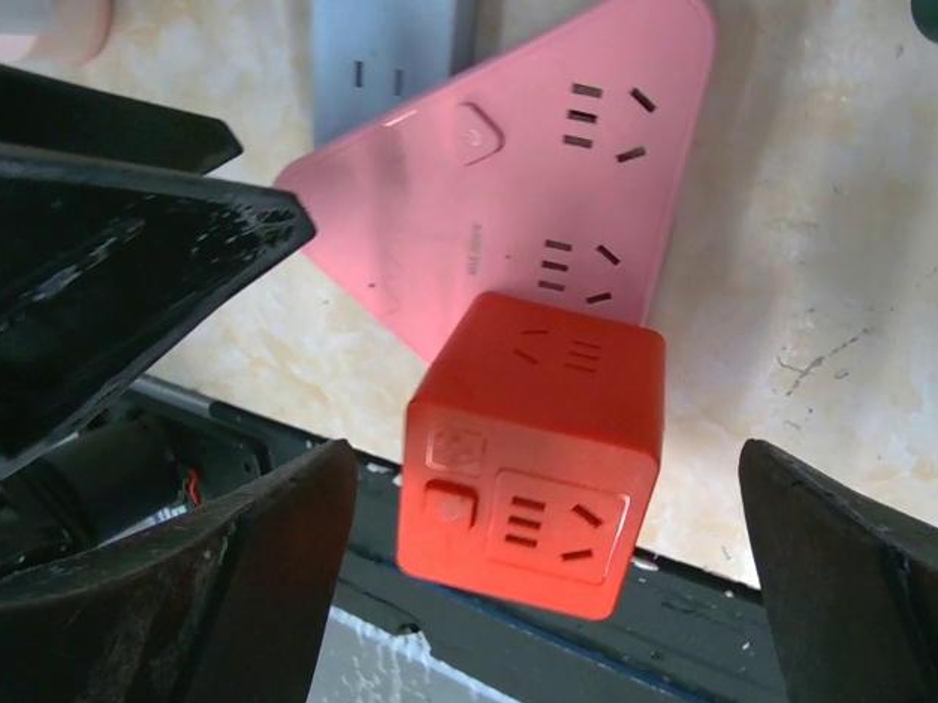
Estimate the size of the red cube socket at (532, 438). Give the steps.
Physical span ~ 7.9 cm
Edges: (496, 595), (563, 310)
Span in pixels = sqrt((563 - 496)**2 + (595 - 310)**2) = 293 px
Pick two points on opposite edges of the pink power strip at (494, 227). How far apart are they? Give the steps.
Physical span ~ 11.0 cm
Edges: (357, 298), (692, 127)
Span in pixels = sqrt((692 - 357)**2 + (298 - 127)**2) = 376 px
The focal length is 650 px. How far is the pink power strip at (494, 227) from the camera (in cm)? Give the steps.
Depth = focal length * physical span / span in pixels = 650 * 11.0 / 376 = 19.0 cm
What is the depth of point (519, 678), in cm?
32.7
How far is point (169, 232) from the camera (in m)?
0.137
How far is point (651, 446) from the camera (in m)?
0.144
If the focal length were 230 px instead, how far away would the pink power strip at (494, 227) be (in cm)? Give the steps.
Depth = focal length * physical span / span in pixels = 230 * 11.0 / 376 = 6.7 cm
